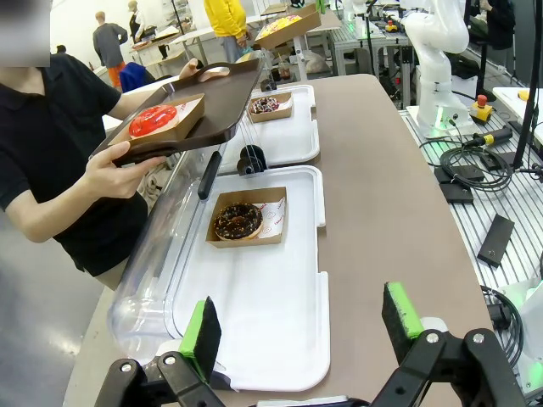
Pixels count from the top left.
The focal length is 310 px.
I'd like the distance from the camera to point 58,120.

around 21.2 inches

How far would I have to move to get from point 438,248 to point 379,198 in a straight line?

around 6.2 inches

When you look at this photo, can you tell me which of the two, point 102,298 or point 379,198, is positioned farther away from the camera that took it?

point 102,298

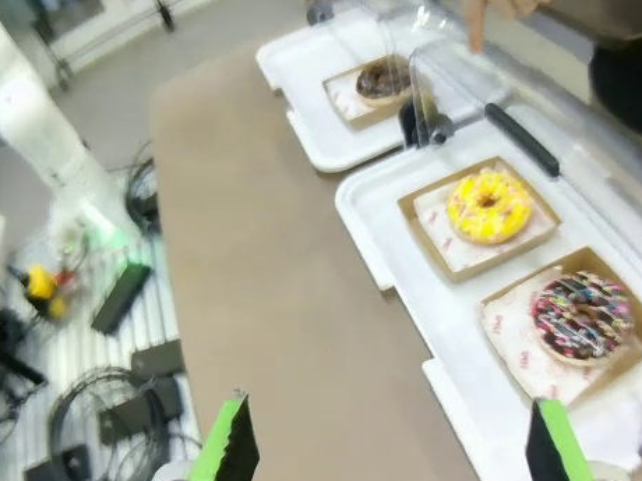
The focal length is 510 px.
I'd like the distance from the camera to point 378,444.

around 17.3 inches

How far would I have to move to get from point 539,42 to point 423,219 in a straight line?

around 82.5 inches

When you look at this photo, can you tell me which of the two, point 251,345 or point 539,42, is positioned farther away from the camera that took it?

point 539,42

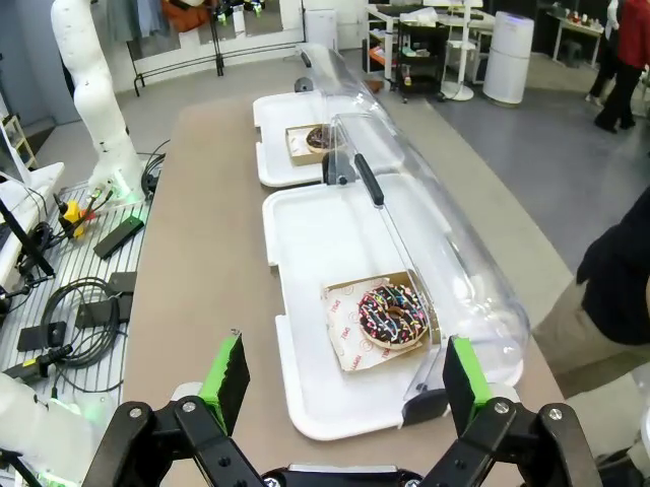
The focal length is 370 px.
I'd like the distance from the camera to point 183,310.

around 21.2 inches

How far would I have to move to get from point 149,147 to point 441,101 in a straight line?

around 95.6 inches

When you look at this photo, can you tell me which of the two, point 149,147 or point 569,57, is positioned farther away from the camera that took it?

point 569,57

